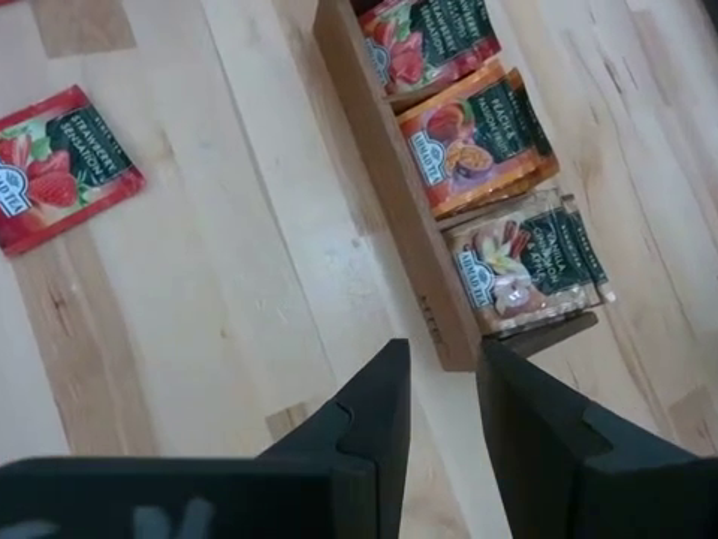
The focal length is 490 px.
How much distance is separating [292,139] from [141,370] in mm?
157

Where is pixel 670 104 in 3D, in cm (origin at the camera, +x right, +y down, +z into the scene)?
(26.8, -14.2, 39.6)

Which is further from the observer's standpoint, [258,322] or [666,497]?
[258,322]

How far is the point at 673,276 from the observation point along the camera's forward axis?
361 mm

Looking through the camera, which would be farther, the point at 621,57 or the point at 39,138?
the point at 621,57

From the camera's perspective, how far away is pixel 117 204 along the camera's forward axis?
273 millimetres

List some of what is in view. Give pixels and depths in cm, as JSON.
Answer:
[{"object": "tray wall", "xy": [397, 196], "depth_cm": 28.4}]

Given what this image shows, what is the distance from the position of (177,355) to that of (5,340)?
78 millimetres

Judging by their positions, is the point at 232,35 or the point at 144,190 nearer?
the point at 144,190

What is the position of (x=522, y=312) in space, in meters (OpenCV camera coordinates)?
(0.090, 0.023, 0.261)

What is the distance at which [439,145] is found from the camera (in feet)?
0.91

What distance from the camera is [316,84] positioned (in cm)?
31.7

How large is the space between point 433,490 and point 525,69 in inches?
12.05

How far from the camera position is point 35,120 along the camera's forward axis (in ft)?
0.88

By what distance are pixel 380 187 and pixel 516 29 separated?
186 mm

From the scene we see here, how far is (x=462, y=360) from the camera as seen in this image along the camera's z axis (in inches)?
10.76

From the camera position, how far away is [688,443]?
13.20 inches

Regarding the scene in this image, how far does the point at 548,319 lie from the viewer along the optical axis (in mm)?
261
